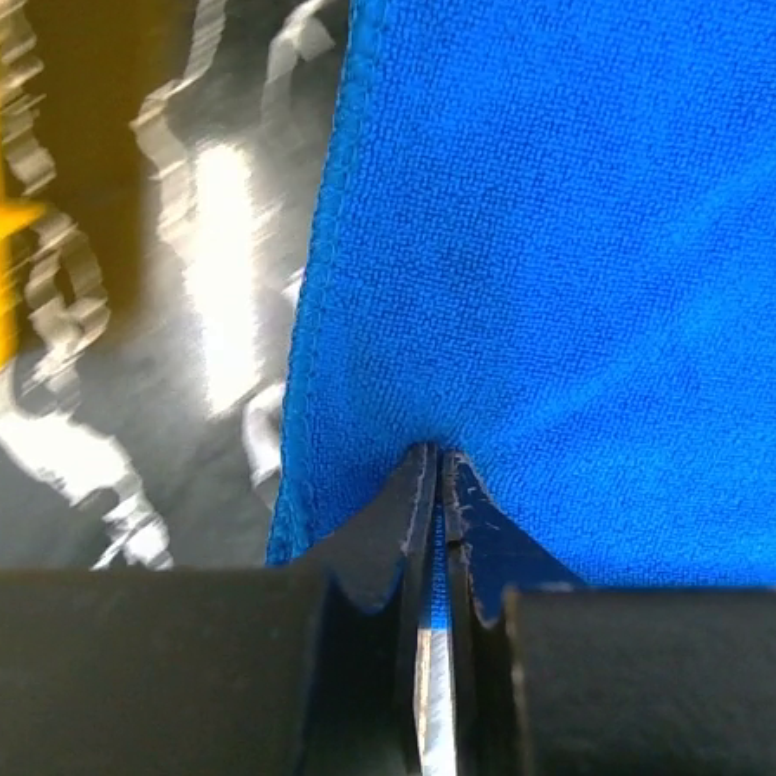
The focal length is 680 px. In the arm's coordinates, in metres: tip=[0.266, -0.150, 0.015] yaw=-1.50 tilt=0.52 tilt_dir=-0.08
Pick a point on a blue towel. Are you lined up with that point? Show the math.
Blue towel: pixel (655, 246)
Where the gripper would land: (439, 471)
Gap right in the image ≈ 0.043 m
Gap up in the image ≈ 0.049 m
Image right, in the arm's axes = (cos(yaw), sin(yaw)) = (cos(-1.50), sin(-1.50)) = (0.071, -0.997)
Image up, in the arm's axes = (-sin(yaw), cos(yaw)) = (0.997, 0.071)
Move = gap right × image right + gap up × image up = 0.043 × (0.071, -0.997) + 0.049 × (0.997, 0.071) = (0.052, -0.039) m
Goal = tip + move = (0.266, -0.150) + (0.052, -0.039) = (0.318, -0.189) m
Length of the move = √(0.052² + (-0.039)²) = 0.065 m
Lined up (within 0.02 m)? 0.065 ≥ 0.02, so no
